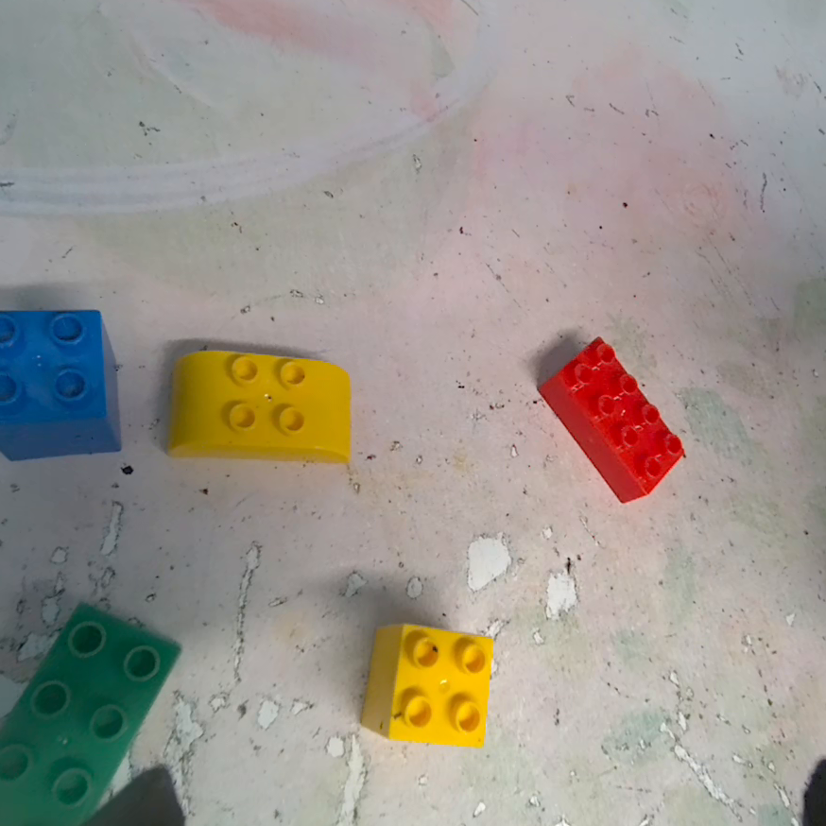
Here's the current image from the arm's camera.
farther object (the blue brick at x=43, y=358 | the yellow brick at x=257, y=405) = The yellow brick.
